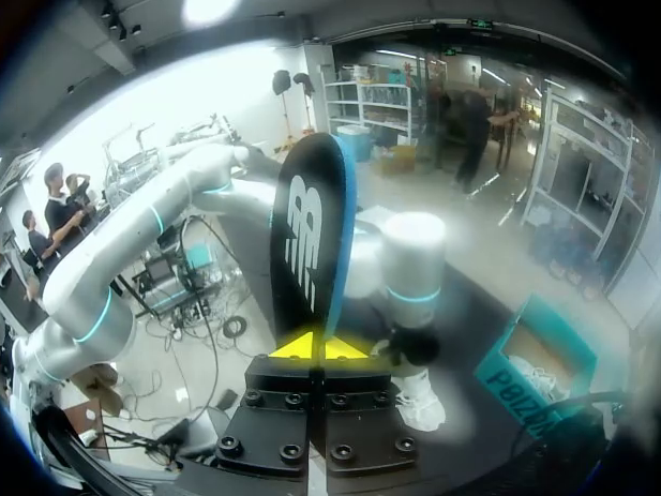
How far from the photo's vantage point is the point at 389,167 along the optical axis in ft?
10.520

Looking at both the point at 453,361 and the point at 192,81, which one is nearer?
the point at 453,361

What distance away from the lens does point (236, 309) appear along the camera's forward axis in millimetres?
1690

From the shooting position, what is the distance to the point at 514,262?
1727 millimetres

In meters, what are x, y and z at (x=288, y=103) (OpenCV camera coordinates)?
(-0.853, -3.066, 4.027)

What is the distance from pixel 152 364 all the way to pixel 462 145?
6.822 metres

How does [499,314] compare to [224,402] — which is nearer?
[499,314]

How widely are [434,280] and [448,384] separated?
411 millimetres

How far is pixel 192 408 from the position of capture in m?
1.027

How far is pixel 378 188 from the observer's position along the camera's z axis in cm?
303.7

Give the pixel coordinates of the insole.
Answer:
(308,238)

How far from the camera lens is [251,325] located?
1.569m

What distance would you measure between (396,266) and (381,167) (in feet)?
10.368

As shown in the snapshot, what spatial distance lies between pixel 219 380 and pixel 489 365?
153.7 centimetres

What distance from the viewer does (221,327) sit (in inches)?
61.30

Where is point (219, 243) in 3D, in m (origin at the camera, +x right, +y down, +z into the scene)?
(-1.286, -0.053, 2.396)

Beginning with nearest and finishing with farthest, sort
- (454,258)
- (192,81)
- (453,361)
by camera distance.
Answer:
(453,361) < (454,258) < (192,81)

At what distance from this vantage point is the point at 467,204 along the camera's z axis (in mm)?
2566
